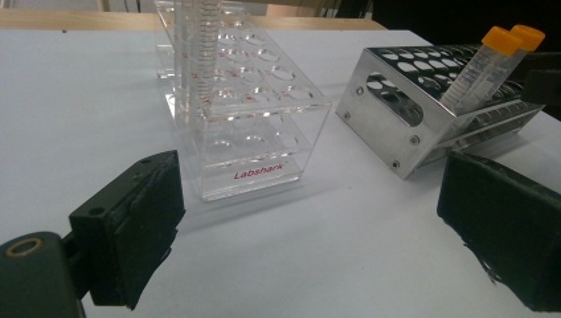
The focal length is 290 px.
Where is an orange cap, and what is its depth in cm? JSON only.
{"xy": [499, 40], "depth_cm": 18.5}
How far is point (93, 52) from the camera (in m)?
0.281
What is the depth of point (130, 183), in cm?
7.3
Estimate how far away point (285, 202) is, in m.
0.208
